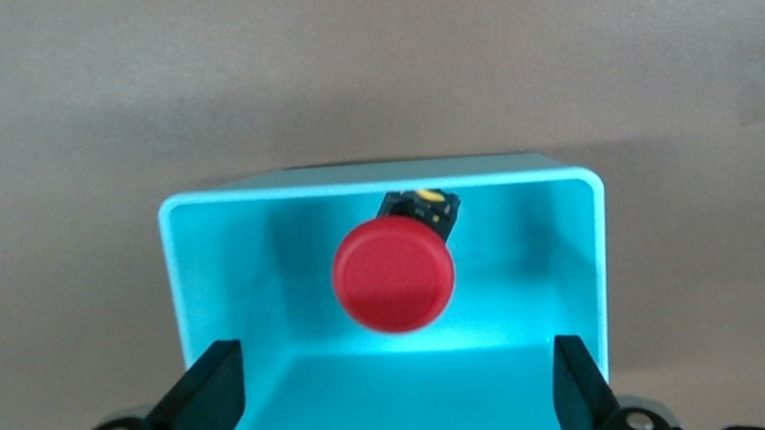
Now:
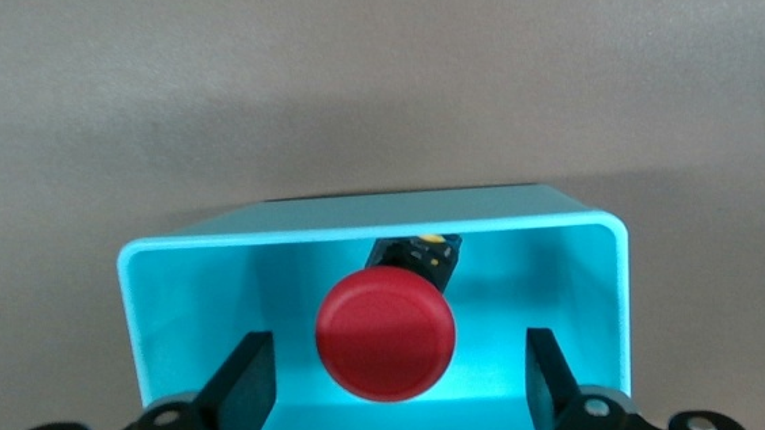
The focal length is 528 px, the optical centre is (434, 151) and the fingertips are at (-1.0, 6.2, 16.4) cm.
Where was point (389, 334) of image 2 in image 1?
[396, 274]
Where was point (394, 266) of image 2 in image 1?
[400, 216]
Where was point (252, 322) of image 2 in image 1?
[271, 279]
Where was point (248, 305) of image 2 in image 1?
[267, 264]
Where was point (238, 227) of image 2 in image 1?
[263, 185]
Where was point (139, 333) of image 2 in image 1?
[178, 278]
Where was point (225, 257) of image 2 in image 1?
[248, 217]
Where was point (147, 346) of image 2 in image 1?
[185, 292]
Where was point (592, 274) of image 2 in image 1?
[574, 230]
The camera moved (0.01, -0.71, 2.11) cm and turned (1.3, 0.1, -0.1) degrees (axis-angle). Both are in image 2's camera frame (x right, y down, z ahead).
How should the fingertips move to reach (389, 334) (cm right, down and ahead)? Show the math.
Match in image 1: (396, 274)
Lens distortion: small
With the camera's turn undone = (396, 274) rotated by (-1.3, -0.1, 0.1) degrees = (395, 287)
Shift in y = 287 − 334 = -47 px
Pixels from centre = 287 − 151 = 136 px
Depth = (focal length × move down − pixels from centre × move ahead) / shift = (528 × (-0.71) − 136 × 2.11) / (-47) = (-374.88 − 286.96) / (-47) = -661.84 / (-47) = 14.1 cm
Right of the camera = (x − centre x) × depth / focal length = (389 − 434) × 14.1 / 528 = -1.2 cm
Down from the camera = (y − centre y) × depth / focal length = (334 − 151) × 14.1 / 528 = 4.9 cm
From the fingertips = (right, down, depth) − fingertips = (-1.2, 4.9, 14.1) − (-1.0, 6.2, 16.4) = (-0.2, -1.3, -2.3) cm
Is that point where the fingertips would close? maybe
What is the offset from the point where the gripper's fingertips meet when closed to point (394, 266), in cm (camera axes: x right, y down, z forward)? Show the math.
Match in image 1: (400, 216)
Lens distortion: small
With the camera's turn undone = (400, 216) rotated by (-1.3, -0.1, 0.1) degrees = (399, 228)
Shift in y = 228 − 266 = -38 px
Pixels from centre = 228 − 151 = 77 px
Depth = (focal length × move down − pixels from centre × move ahead) / shift = (528 × (-0.71) − 77 × 2.11) / (-38) = (-374.88 − 162.47) / (-38) = -537.35 / (-38) = 14.1 cm
Right of the camera = (x − centre x) × depth / focal length = (394 − 434) × 14.1 / 528 = -1.1 cm
Down from the camera = (y − centre y) × depth / focal length = (266 − 151) × 14.1 / 528 = 3.1 cm
From the fingertips = (right, down, depth) − fingertips = (-1.1, 3.1, 14.1) − (-1.0, 6.2, 16.4) = (-0.1, -3.1, -2.3) cm
Is that point where the fingertips would close? no
